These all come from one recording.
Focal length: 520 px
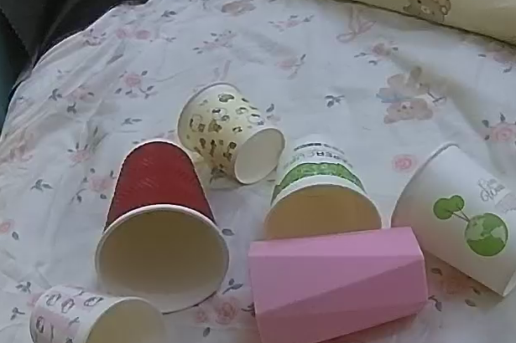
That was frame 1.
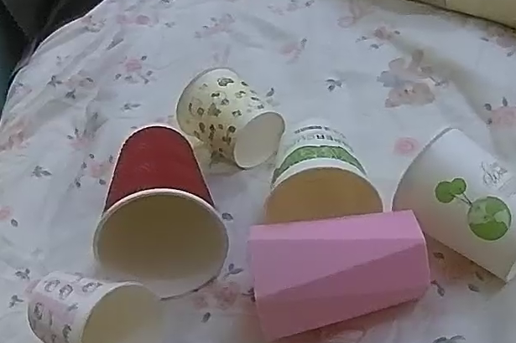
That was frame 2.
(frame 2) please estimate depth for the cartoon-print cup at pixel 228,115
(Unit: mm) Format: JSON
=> {"estimate_mm": 398}
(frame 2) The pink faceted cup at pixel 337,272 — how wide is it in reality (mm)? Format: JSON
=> {"estimate_mm": 58}
